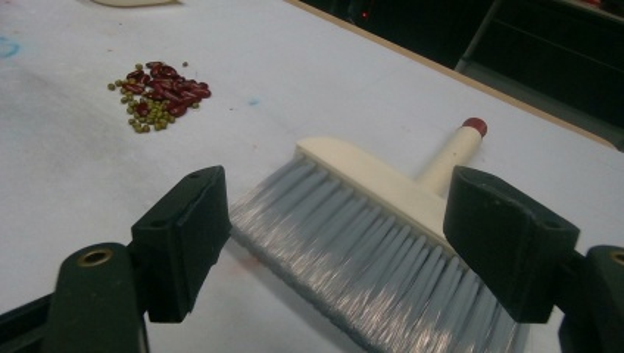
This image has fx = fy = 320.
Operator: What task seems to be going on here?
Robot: Sweeping up beans
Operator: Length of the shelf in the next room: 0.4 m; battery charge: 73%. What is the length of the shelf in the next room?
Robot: The shelf in the next room is 0.4 m long.
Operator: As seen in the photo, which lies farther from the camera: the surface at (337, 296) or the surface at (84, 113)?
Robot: The surface at (84, 113), by depth.
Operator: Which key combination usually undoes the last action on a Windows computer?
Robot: Ctrl+Z
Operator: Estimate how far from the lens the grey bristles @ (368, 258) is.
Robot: Approximately 16.8 cm.
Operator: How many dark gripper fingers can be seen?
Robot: Two
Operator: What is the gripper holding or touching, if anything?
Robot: A brush is between the gripper's fingers, but it isn't clear whether they are touching it.
